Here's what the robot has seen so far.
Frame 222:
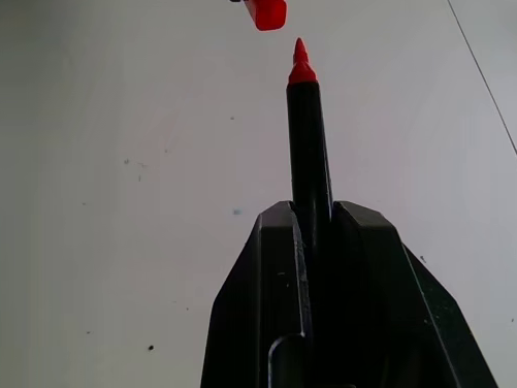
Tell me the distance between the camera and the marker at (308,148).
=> 9.8 centimetres.
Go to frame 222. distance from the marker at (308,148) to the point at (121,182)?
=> 12.0 centimetres.
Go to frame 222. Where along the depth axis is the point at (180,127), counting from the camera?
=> 21.6 centimetres.
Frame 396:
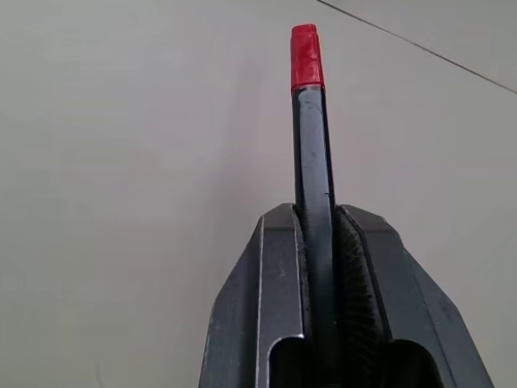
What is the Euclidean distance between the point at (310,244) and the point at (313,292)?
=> 1.0 centimetres.
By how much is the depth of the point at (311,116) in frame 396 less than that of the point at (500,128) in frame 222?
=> 21.5 centimetres.
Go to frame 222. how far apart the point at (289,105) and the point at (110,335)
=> 11.4 centimetres.
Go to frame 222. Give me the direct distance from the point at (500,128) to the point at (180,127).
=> 25.0 centimetres.
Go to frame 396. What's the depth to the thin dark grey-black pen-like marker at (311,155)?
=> 9.6 centimetres.
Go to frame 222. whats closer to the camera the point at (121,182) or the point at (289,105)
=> The point at (289,105).
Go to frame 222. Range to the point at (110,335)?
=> 15.7 centimetres.
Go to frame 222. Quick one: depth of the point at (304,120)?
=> 10.1 centimetres.
